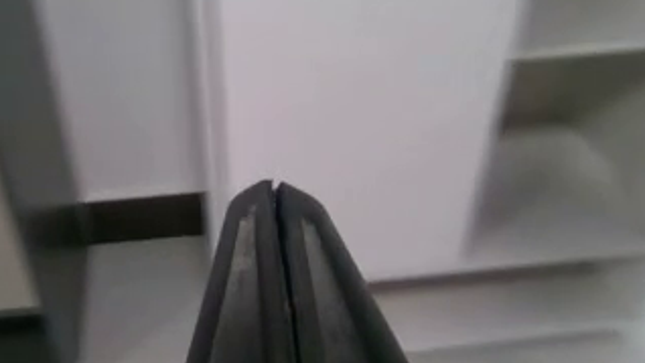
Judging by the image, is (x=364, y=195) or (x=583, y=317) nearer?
(x=364, y=195)

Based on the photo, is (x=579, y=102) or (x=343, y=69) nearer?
(x=343, y=69)

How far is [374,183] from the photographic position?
2.066 ft

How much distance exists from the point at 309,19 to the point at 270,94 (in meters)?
0.066

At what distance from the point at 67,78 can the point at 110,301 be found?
273 mm

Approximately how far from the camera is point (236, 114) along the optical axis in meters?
0.546

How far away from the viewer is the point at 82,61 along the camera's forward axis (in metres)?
0.763

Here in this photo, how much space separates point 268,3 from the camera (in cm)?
49.8

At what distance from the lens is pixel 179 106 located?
0.826 metres

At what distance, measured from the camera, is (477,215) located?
0.741m

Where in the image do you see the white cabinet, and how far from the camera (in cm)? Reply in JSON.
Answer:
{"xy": [364, 43], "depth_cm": 54.0}

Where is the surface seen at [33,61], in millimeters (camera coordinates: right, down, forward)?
(-298, -124, 661)

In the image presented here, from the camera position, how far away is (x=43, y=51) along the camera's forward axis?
719 mm

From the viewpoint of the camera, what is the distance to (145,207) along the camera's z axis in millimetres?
886

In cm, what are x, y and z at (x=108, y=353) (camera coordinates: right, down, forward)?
(-24.7, 19.8, 73.0)

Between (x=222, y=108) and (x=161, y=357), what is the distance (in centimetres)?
33.7

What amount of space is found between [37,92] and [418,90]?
0.385m
